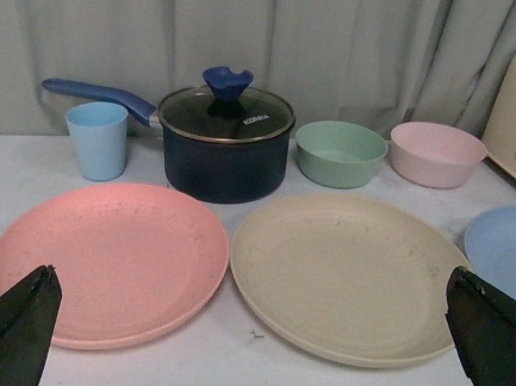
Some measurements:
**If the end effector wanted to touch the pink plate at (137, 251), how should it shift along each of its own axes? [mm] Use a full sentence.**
In the end effector's own frame, reaching the pink plate at (137, 251) takes a move of 73 millimeters left, 250 millimeters down and 307 millimeters forward.

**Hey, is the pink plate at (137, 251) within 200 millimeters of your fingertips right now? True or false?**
false

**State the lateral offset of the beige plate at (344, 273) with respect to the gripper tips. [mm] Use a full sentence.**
The arm's lateral step to align the jaws with the beige plate at (344, 273) is 133 millimeters right.

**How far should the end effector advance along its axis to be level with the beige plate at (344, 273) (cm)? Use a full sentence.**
For the fingertips to be even with the beige plate at (344, 273), the arm must advance 27.3 centimeters.

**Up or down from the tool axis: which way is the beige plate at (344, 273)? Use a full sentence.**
In the gripper's own frame, pointing straight at the beige plate at (344, 273) requires the gripper to move down.

